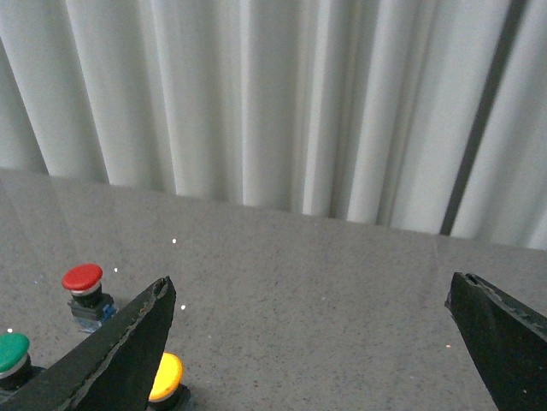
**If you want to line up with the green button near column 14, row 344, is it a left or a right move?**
Left

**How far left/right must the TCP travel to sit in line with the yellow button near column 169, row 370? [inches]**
Left 3.6 in

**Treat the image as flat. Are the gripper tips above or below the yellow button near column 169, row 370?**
Above

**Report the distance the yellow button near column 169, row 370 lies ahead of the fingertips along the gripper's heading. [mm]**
94 mm

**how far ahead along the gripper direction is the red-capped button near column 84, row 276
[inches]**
7.8 in

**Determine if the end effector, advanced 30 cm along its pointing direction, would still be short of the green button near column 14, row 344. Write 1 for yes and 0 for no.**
0

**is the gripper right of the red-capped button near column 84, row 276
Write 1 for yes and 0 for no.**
1

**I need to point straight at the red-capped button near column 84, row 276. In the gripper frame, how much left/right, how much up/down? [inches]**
Left 8.2 in and down 6.7 in

